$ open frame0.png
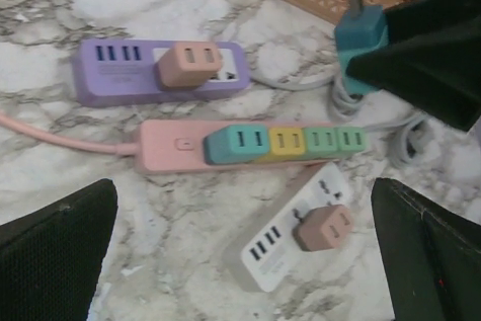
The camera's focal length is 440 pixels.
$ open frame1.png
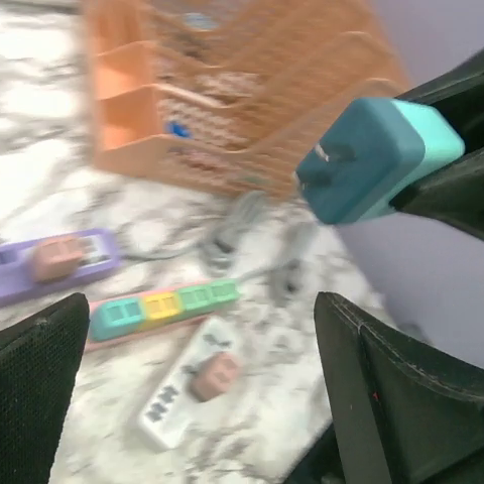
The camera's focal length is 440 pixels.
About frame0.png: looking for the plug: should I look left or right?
Right.
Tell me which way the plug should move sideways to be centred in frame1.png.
Left.
